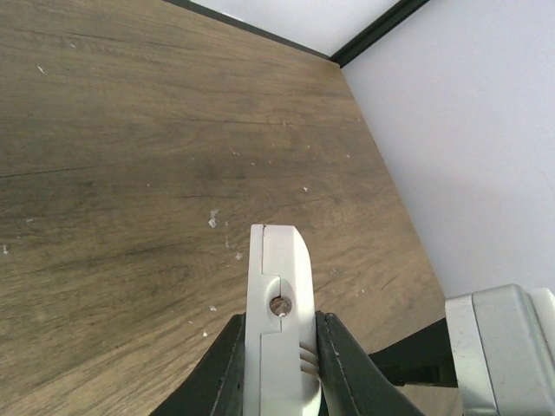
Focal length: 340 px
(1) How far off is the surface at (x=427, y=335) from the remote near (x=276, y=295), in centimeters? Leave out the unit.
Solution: 11.6
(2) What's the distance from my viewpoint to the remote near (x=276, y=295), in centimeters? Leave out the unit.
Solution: 8.5
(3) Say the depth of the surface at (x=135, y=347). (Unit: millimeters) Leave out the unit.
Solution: 246
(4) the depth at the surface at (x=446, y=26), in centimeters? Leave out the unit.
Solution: 67.0
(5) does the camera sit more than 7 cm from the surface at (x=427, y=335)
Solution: yes
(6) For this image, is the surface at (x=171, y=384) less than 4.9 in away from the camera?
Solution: no
